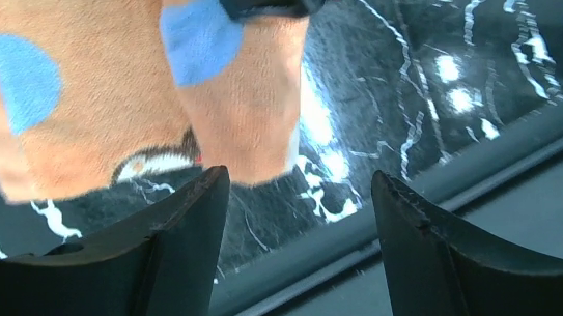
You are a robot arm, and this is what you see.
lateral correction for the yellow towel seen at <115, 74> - left
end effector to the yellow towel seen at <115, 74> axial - 5cm
